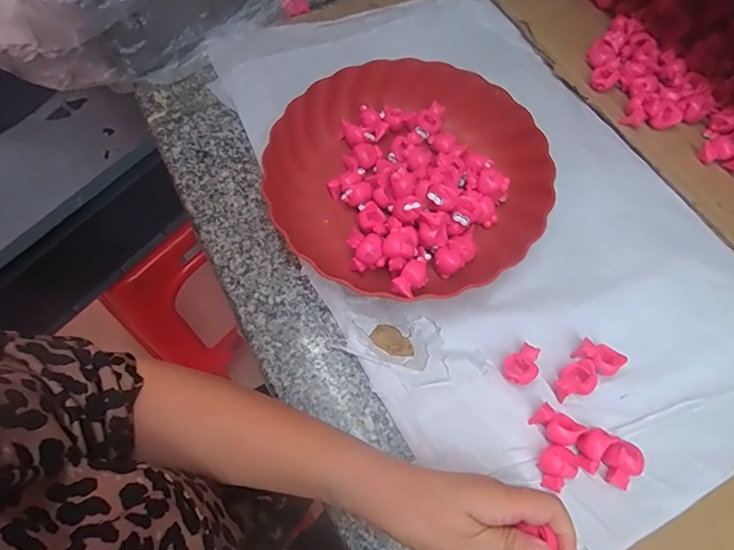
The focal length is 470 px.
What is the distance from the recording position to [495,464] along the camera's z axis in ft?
1.137

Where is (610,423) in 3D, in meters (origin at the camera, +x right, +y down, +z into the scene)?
(0.185, 0.113, 0.356)

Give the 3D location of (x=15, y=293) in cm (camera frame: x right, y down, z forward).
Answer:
(-42.2, 2.2, 56.1)

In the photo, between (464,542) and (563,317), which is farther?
(563,317)

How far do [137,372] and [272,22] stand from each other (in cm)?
40.7

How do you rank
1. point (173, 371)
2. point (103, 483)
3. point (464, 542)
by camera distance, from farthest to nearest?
1. point (173, 371)
2. point (464, 542)
3. point (103, 483)

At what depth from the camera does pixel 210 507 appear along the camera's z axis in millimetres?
269

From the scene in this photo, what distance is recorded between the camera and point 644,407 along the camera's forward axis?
0.360 meters

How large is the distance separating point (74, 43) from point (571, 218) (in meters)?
0.510

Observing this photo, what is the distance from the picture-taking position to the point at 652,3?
1.629ft

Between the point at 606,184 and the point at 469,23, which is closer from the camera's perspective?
the point at 606,184

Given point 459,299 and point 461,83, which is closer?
point 459,299

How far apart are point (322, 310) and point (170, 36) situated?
0.336 m

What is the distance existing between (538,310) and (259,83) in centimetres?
36.2

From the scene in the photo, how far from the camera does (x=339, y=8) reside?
1.802 ft

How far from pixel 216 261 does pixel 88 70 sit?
10.95 inches

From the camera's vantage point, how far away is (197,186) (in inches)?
17.98

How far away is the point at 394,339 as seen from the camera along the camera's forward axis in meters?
0.388

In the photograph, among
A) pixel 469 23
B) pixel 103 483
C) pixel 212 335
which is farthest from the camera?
pixel 212 335

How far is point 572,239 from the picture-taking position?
0.418 m

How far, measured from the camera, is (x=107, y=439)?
289mm

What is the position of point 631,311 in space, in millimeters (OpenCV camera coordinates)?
(221, 31, 392)

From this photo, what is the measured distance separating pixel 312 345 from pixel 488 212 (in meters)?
0.194
